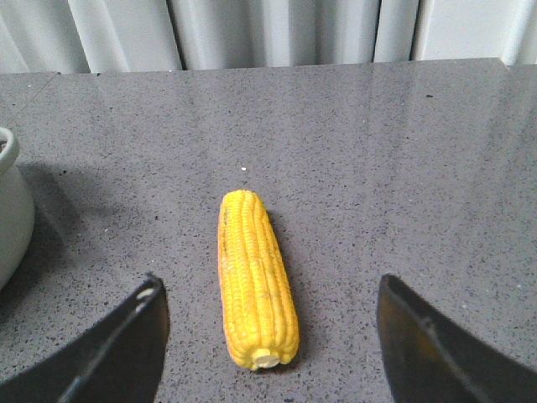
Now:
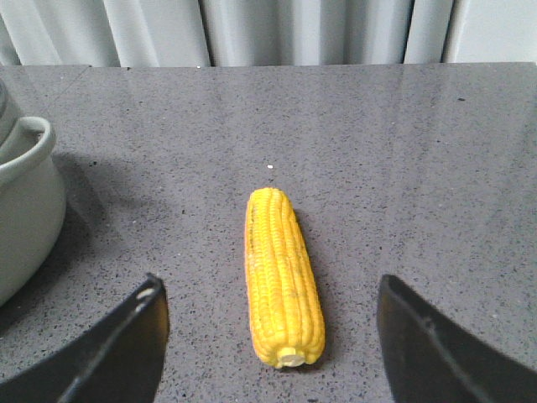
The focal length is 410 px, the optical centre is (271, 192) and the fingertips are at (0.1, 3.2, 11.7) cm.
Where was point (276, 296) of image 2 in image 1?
[249, 298]
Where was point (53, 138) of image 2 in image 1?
[17, 148]
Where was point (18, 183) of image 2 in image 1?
out of view
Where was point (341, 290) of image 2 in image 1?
[316, 288]
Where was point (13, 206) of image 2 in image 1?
out of view
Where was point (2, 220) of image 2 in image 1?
out of view
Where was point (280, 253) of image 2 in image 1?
[253, 255]
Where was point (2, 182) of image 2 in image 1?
out of view
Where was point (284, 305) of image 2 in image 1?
[257, 306]
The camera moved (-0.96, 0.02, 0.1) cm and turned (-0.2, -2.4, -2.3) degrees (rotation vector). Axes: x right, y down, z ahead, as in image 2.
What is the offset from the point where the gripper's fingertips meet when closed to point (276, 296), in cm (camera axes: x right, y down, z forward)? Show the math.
In image 1: (249, 298)
Lens distortion: small
Corrected for the turn = (249, 298) rotated by (0.2, 2.4, 2.3) degrees = (262, 296)
Shift in x = 262 - 276 = -14 px
Pixels from centre = 262 - 271 = -9 px
Depth = (focal length * move right - pixels from centre * move ahead) / shift = (410 * (-0.96) - (-9) * 0.1) / (-14) = (-393.6 - (-0.9)) / (-14) = -392.7 / (-14) = 28.1 cm
Right of the camera = (x - centre x) * depth / focal length = (276 - 271) * 28.1 / 410 = 0.3 cm
Down from the camera = (y - centre y) * depth / focal length = (296 - 192) * 28.1 / 410 = 7.1 cm
From the fingertips = (right, down, depth) - fingertips = (0.3, 7.1, 28.1) - (0.1, 3.2, 11.7) = (0.2, 3.9, 16.4) cm
Is that point where the fingertips would close? no
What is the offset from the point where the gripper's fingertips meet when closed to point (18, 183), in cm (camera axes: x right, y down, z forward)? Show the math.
In image 1: out of view, so can't triangulate
Depth ≈ 30.5 cm
Right of the camera = (x - centre x) * depth / focal length = (18 - 271) * 30.5 / 410 = -18.8 cm
Down from the camera = (y - centre y) * depth / focal length = (183 - 192) * 30.5 / 410 = -0.7 cm
From the fingertips = (right, down, depth) - fingertips = (-18.8, -0.7, 30.5) - (0.1, 3.2, 11.7) = (-18.9, -3.9, 18.8) cm
Is that point where the fingertips would close? no
